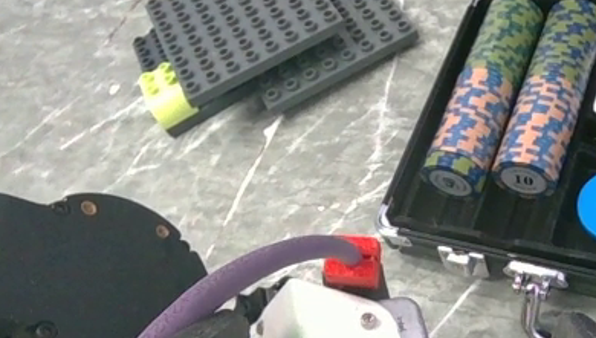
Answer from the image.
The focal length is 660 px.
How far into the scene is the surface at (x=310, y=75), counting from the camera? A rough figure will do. Around 20 in.
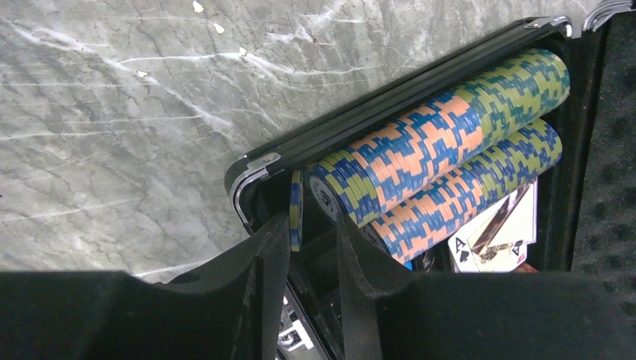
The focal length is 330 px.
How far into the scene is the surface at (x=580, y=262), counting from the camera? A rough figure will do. Around 11 in.
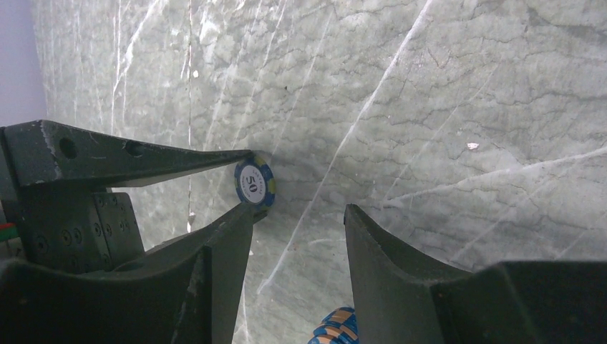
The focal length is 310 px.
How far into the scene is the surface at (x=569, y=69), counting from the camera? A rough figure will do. Around 4 in.
